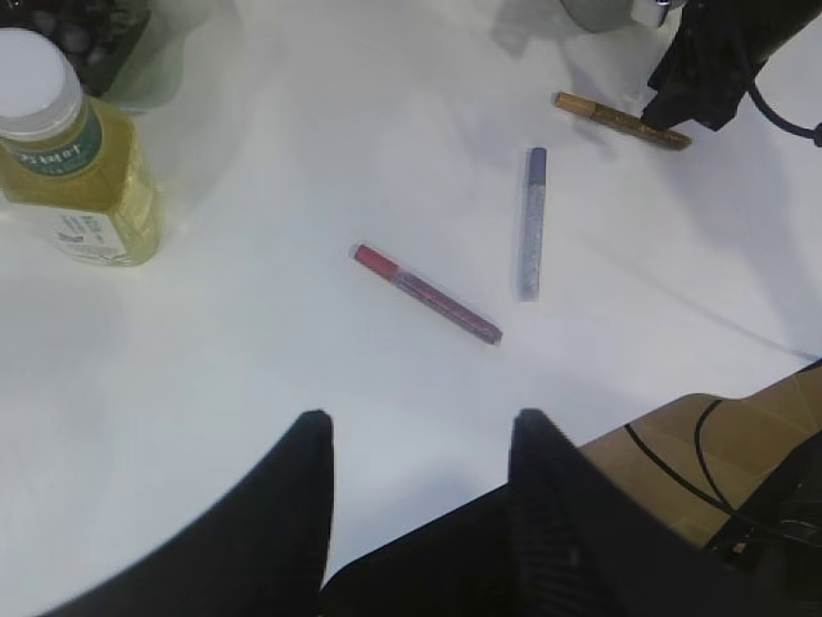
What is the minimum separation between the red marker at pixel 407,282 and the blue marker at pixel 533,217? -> ~3.7 centimetres
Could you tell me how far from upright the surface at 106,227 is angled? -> ~1°
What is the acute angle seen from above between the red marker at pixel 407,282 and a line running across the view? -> ~30°
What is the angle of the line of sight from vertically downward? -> ~17°
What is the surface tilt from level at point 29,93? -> ~6°
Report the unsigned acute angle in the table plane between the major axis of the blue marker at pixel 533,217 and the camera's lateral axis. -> ~85°
